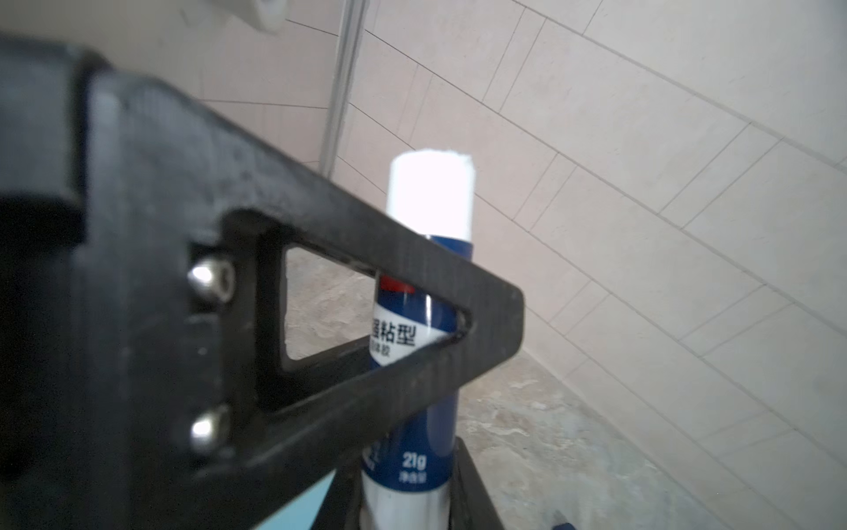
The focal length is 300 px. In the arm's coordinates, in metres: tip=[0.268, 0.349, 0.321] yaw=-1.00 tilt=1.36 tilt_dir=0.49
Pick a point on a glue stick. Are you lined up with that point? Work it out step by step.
Glue stick: at (407, 462)
Where the gripper would land if it went straight down: (404, 456)
Gap right in the image ~ -0.008 m
Gap up in the image ~ -0.012 m
Image right, in the arm's axes = (cos(yaw), sin(yaw)) = (cos(-1.00), sin(-1.00)) = (0.540, -0.841)
Image up, in the arm's axes = (-sin(yaw), cos(yaw)) = (0.841, 0.540)
Move = gap right * image right + gap up * image up = -0.008 * (0.540, -0.841) + (-0.012) * (0.841, 0.540) = (-0.014, 0.000) m
New position = tip + move = (0.268, 0.349) + (-0.014, 0.000) = (0.254, 0.349) m
Length of the move = sqrt((-0.014)**2 + 0.000**2) = 0.014 m
Lined up (within 0.02 m)? 0.014 < 0.02, so yes
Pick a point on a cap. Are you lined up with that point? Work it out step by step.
Cap: at (430, 179)
Where the gripper would land if it went straight down: (404, 456)
Gap right in the image ~ -0.020 m (measured in the arm's xy plane; from this camera angle, the point appears right of the landing spot)
Gap up in the image ~ 0.027 m
Image right, in the arm's axes = (cos(yaw), sin(yaw)) = (cos(-1.00), sin(-1.00)) = (0.540, -0.841)
Image up, in the arm's axes = (-sin(yaw), cos(yaw)) = (0.841, 0.540)
Move = gap right * image right + gap up * image up = -0.020 * (0.540, -0.841) + 0.027 * (0.841, 0.540) = (0.012, 0.031) m
New position = tip + move = (0.268, 0.349) + (0.012, 0.031) = (0.280, 0.380) m
Length of the move = sqrt(0.012**2 + 0.031**2) = 0.033 m
Lined up (within 0.02 m)? 0.033 >= 0.02, so no
